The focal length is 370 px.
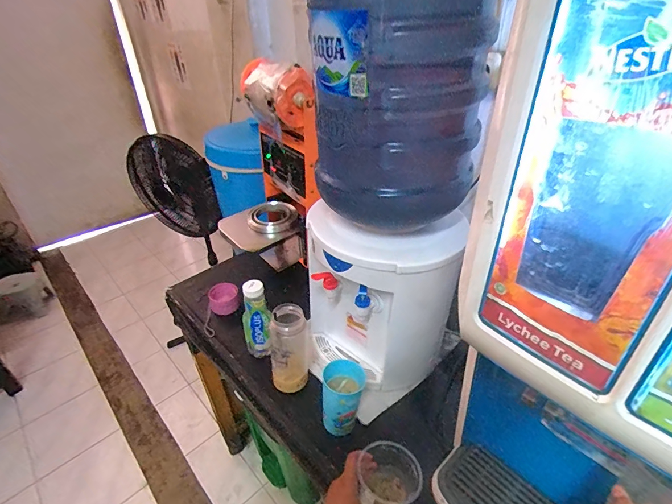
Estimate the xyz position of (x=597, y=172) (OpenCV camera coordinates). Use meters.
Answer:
(0.165, -0.050, 0.231)

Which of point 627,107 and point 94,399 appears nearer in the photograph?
point 627,107

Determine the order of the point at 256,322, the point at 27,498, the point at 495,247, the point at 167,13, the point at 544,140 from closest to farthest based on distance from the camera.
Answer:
the point at 544,140 → the point at 495,247 → the point at 256,322 → the point at 27,498 → the point at 167,13

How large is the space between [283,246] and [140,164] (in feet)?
2.796

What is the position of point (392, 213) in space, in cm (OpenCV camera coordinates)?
(9.0, -6.3, 58.9)

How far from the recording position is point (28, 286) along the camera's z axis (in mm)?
2230

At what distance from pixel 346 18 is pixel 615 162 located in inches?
12.93

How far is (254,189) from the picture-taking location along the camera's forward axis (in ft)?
4.375

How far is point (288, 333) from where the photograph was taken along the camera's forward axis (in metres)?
0.660

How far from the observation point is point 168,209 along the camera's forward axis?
5.827 ft

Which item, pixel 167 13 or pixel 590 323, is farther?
pixel 167 13

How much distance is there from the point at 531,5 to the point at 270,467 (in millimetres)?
1516

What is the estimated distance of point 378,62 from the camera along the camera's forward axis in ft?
1.427

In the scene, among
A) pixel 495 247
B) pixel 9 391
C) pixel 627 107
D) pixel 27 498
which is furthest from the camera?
pixel 9 391

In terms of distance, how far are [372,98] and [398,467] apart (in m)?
0.531

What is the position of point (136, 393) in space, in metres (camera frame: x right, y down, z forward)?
(-0.960, 0.682, 1.759)

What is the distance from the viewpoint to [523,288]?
300 millimetres

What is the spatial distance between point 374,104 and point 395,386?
552 millimetres

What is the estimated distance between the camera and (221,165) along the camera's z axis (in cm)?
129.8

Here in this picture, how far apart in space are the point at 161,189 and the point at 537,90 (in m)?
1.741

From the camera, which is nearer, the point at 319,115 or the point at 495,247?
the point at 495,247

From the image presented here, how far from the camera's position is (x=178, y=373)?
1846 mm

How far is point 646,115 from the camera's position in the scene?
202 millimetres
